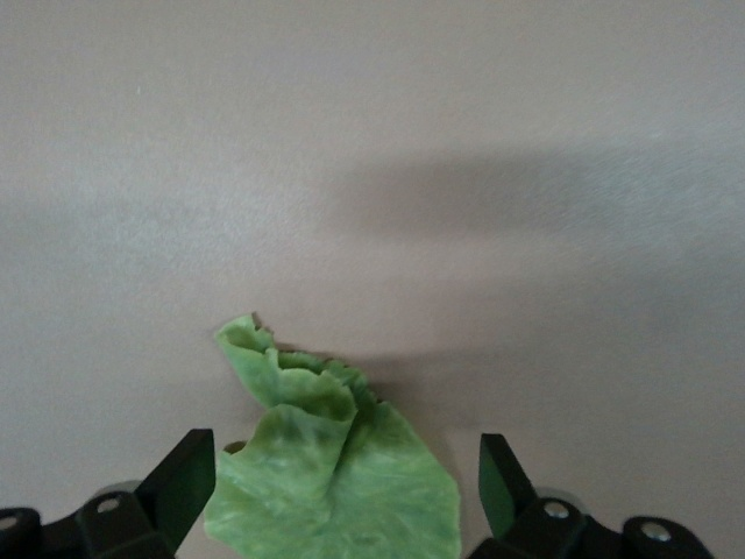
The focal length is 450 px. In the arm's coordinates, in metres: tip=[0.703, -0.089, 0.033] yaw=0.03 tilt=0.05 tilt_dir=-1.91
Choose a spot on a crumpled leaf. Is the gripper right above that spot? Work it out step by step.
Crumpled leaf: at (332, 478)
Going straight down, the gripper lands at: (351, 430)
Error right in the picture ≈ -0.010 m
Error up in the picture ≈ -0.027 m
Picture right, in the arm's axes = (cos(yaw), sin(yaw)) = (cos(0.03), sin(0.03)) = (1.000, 0.030)
Picture up, in the arm's axes = (-sin(yaw), cos(yaw)) = (-0.030, 1.000)
Move = error right * picture right + error up * picture up = -0.010 * (1.000, 0.030) + (-0.027) * (-0.030, 1.000) = (-0.009, -0.027) m
Target = tip + move = (0.703, -0.089) + (-0.009, -0.027) = (0.694, -0.116) m
Distance to move = sqrt((-0.009)^2 + (-0.027)^2) = 0.028 m
Lined up (within 0.02 m)? 0.028 >= 0.02, so no
